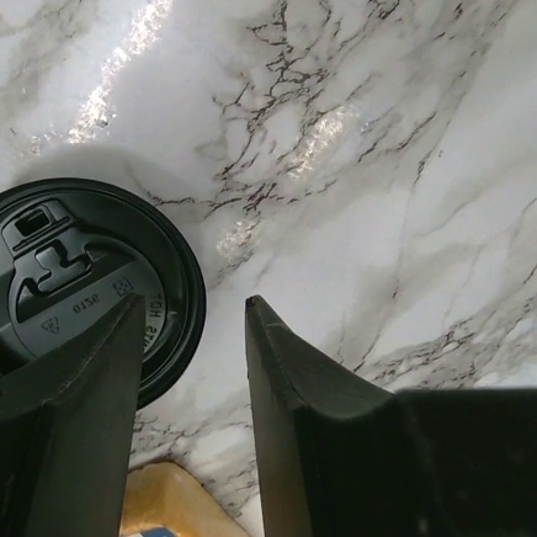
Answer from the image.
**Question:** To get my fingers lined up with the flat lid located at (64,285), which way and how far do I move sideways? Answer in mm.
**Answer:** 49 to the left

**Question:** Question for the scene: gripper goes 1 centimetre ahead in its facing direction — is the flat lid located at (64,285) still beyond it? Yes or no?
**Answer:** yes

